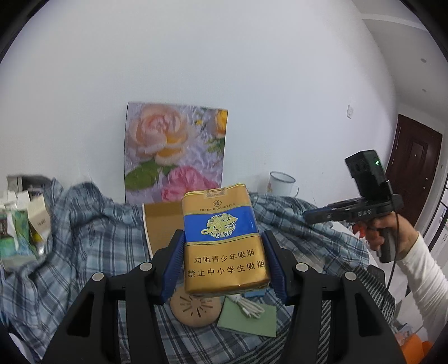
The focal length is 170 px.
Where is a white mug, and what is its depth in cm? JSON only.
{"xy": [281, 183], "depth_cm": 60.7}
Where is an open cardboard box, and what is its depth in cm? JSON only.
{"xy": [161, 221], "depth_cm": 40.8}
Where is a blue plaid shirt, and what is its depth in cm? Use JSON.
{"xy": [84, 246], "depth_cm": 25.6}
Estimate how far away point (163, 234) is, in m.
0.370
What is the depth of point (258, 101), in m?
0.554
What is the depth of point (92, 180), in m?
0.404
